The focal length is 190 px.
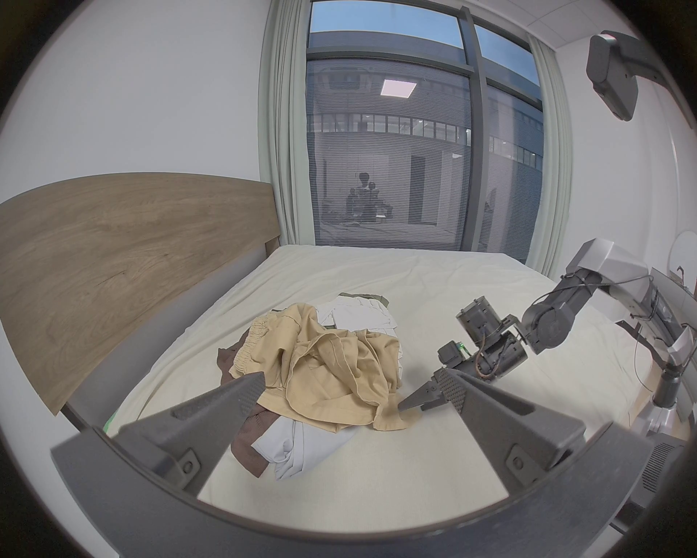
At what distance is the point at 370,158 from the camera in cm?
129.2

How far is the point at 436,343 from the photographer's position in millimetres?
484

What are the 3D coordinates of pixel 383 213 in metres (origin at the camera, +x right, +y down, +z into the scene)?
(0.277, -0.550, 1.477)

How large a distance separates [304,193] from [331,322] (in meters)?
1.031

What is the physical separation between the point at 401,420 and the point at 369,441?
0.070 meters

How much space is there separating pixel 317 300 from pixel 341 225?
1.008m

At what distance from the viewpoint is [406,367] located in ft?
1.357

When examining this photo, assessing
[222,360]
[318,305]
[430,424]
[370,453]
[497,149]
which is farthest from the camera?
[497,149]

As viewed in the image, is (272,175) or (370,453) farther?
(272,175)

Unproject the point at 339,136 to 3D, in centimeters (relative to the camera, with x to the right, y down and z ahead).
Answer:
(-8.1, -110.2, 122.5)

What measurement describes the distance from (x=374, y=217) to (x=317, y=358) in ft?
4.454

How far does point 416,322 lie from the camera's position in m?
0.569

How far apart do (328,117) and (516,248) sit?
80.82 inches

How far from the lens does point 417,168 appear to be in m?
1.310

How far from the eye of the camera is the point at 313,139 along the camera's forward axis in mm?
1235

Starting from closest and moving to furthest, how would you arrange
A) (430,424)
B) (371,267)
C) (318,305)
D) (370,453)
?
(370,453) → (430,424) → (318,305) → (371,267)

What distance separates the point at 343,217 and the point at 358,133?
681mm

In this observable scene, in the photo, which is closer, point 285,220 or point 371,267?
point 371,267

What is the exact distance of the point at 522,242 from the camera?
4.739 feet

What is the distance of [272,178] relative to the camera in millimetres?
1162

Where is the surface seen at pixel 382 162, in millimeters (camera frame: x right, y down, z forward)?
(248, -907, 1304)

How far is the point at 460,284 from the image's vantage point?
81.1cm

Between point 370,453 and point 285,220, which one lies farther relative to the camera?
point 285,220
